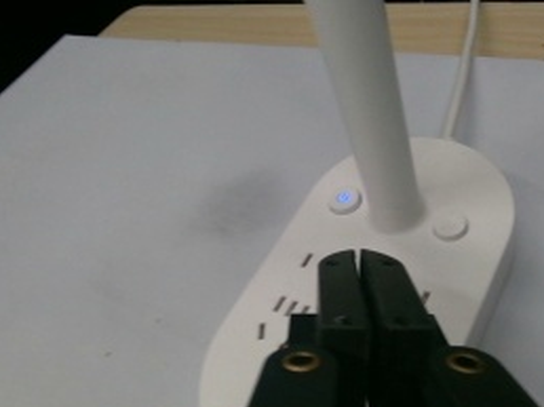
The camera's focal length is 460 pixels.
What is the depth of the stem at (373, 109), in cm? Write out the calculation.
True size ≈ 2.1 cm
Edge pixels: (343, 119), (401, 101)
Size in pixels = √((401 − 343)² + (119 − 101)²) = 61 px
Distance from the camera = focal length × true size ÷ size in pixels = 460 × 2.1 ÷ 61 = 15.8 cm
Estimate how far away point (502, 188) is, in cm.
20.1
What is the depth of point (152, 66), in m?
0.427
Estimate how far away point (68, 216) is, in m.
0.339
